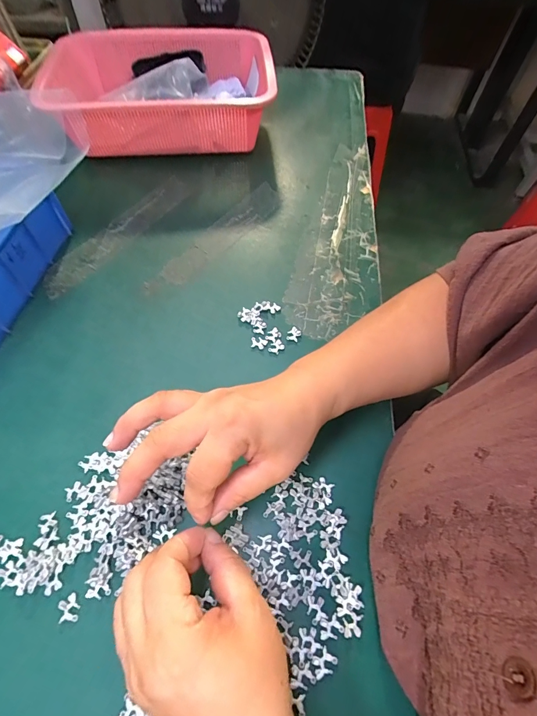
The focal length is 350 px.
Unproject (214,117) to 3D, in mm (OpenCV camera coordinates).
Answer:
(-67, -297, 432)

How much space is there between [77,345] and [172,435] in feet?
0.632

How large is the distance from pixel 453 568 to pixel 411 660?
0.073 m

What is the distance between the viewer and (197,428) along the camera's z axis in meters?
0.214

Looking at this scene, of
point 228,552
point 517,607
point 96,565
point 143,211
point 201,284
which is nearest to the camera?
point 517,607

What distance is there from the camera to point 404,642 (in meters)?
0.207

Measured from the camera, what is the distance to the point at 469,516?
18.2cm

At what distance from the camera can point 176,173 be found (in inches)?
18.60

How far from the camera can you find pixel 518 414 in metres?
0.181

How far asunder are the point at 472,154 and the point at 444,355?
2151 mm

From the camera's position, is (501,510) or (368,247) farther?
(368,247)

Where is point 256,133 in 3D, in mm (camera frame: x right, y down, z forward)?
(-17, -304, 475)

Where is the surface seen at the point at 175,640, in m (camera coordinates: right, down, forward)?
(-0.042, 0.128, 0.160)

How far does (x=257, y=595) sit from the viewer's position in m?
0.193

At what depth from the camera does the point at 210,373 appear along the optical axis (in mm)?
334

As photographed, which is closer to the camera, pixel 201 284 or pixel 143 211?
pixel 201 284

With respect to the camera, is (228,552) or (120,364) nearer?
(228,552)

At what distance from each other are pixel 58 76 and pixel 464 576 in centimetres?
68.8

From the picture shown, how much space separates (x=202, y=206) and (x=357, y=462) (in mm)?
359

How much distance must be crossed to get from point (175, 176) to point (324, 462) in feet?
1.352

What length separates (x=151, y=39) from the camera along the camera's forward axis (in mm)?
517

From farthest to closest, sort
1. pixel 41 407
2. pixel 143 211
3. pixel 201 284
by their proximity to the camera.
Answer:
pixel 143 211 > pixel 201 284 > pixel 41 407

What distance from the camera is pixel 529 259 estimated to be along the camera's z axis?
0.239m
